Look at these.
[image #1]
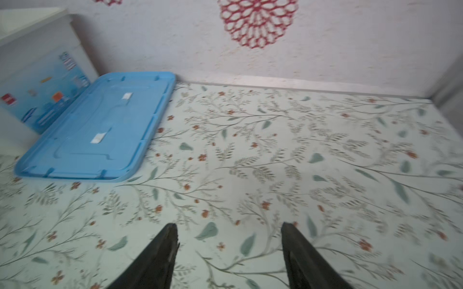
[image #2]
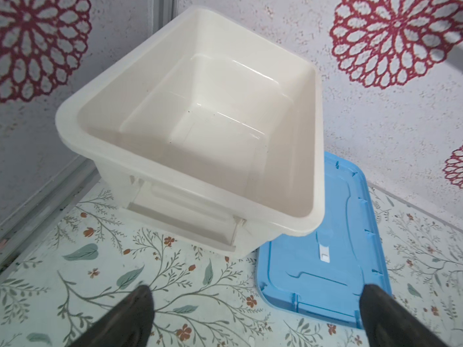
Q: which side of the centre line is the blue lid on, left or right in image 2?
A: Right.
